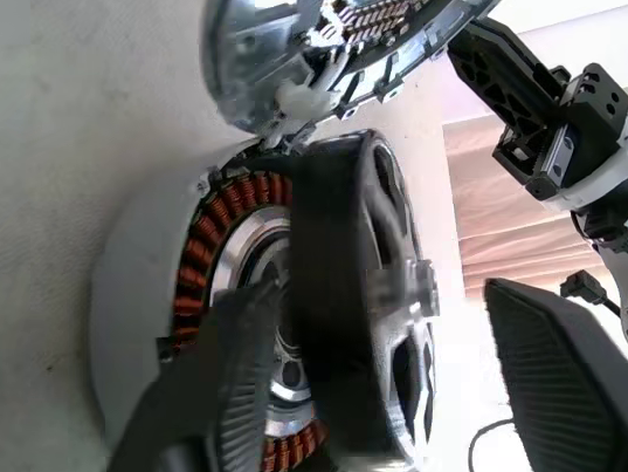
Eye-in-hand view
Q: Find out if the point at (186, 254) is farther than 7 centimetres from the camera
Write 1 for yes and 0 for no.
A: 1
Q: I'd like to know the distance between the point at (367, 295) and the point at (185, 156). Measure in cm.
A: 7.3
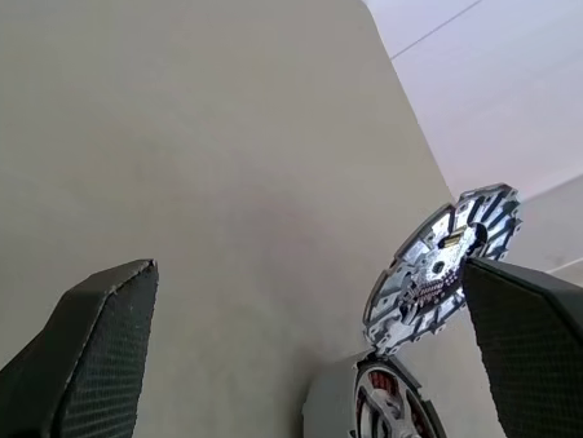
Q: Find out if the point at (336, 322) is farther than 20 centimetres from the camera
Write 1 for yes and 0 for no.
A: 1
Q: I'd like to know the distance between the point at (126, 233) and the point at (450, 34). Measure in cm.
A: 82.3
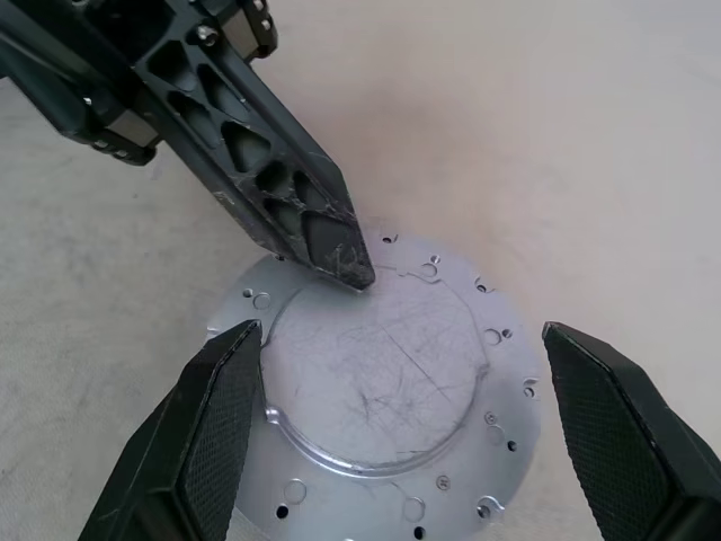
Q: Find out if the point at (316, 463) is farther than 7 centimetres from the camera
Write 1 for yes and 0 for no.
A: 1
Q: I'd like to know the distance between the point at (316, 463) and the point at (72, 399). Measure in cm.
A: 7.3
